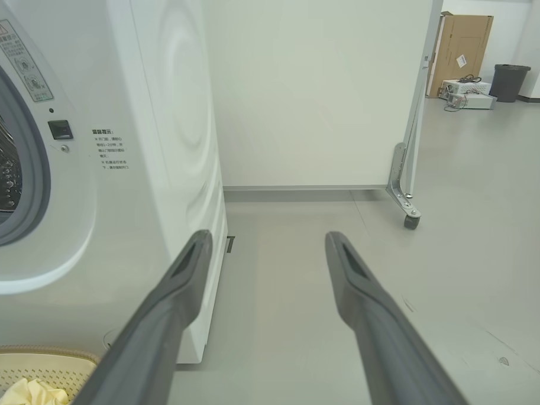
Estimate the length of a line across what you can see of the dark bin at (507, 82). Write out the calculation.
Real size ~ 23.4 cm
Edges: (493, 79), (521, 85)
Size in the image = sqrt((521 - 493)**2 + (85 - 79)**2) = 29 px
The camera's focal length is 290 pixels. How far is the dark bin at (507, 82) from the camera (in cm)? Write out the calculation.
Depth = focal length * real size / size in the image = 290 * 23.4 / 29 = 234.0 cm
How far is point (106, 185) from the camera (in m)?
0.325
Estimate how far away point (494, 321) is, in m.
0.606
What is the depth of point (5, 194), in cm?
58.1
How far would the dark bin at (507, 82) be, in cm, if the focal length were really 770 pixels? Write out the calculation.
Depth = focal length * real size / size in the image = 770 * 23.4 / 29 = 621.3 cm
